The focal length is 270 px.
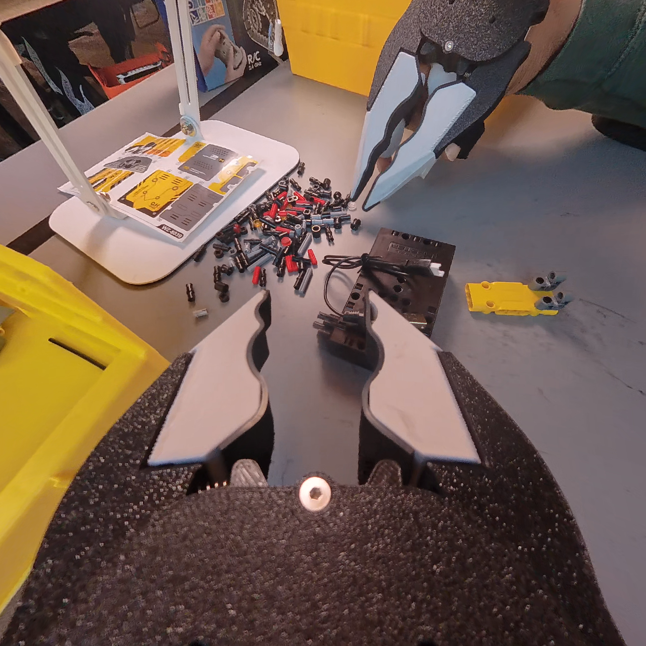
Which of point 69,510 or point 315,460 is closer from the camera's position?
point 69,510

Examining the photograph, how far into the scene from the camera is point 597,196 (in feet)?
0.812

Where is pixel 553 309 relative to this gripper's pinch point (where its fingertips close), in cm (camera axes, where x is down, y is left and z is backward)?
(0.5, -15.7, -3.2)

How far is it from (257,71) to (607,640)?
595mm

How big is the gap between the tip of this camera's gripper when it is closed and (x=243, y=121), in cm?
32.9

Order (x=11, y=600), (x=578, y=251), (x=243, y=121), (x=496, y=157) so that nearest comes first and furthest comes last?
(x=11, y=600), (x=578, y=251), (x=496, y=157), (x=243, y=121)

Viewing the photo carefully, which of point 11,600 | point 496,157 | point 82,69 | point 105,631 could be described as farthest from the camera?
point 82,69

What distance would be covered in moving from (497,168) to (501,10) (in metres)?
0.132

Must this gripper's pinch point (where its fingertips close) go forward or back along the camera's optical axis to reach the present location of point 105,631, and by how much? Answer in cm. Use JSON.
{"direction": "back", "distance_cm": 11.5}

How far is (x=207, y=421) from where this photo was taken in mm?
70

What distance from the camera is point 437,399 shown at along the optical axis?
7.7 centimetres

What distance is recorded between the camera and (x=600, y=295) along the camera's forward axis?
19.8cm

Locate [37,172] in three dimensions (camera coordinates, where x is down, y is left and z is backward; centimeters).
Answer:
(-17.5, 33.2, -31.6)

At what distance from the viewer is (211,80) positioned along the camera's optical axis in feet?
1.276

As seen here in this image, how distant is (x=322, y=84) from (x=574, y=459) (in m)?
0.497

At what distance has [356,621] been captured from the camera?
38 mm

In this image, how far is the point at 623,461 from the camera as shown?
0.147 m

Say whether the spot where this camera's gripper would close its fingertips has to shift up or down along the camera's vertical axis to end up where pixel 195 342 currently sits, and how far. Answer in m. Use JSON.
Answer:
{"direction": "down", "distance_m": 0.029}

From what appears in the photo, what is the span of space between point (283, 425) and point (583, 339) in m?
0.207

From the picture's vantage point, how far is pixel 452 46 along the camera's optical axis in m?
0.181

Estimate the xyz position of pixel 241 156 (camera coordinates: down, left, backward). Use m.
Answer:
(-0.178, 0.087, -0.290)

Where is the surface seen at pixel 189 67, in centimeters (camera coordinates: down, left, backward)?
(-23.8, 12.4, -25.2)

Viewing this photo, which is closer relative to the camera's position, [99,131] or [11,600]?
[11,600]

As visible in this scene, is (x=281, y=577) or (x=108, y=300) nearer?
(x=281, y=577)

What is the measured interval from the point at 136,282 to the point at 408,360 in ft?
0.756

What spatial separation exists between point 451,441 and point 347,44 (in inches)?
17.53

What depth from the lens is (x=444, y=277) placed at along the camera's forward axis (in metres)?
0.183
